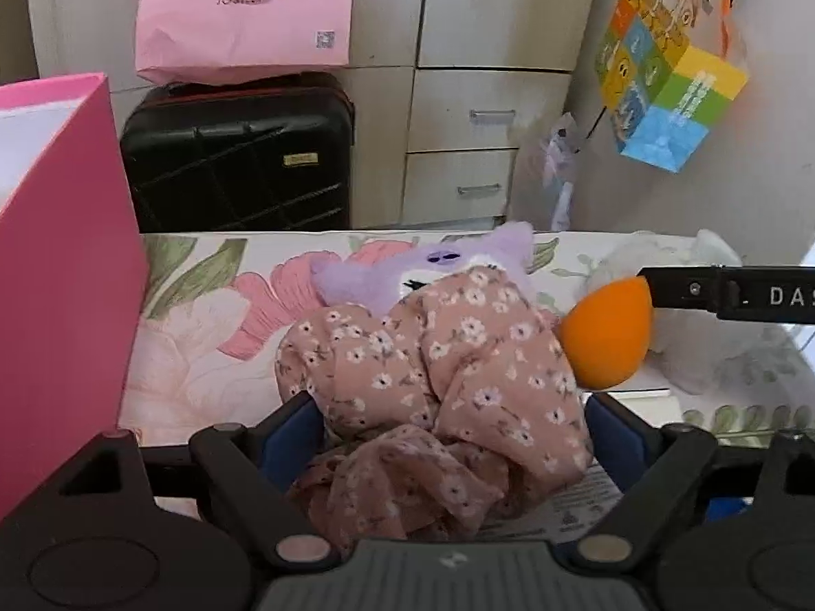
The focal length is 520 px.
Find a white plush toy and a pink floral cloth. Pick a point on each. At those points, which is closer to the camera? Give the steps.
White plush toy: at (690, 344), depth: about 24.9 cm
Pink floral cloth: at (450, 403), depth: about 12.4 cm
Comparison: 12.4 < 24.9
Closer: pink floral cloth
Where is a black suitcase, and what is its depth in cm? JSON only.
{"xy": [258, 155], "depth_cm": 66.5}
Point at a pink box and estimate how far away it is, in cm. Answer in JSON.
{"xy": [22, 372], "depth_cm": 10.2}
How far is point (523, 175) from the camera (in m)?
1.092
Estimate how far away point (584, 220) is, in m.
1.043
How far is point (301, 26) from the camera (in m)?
0.634
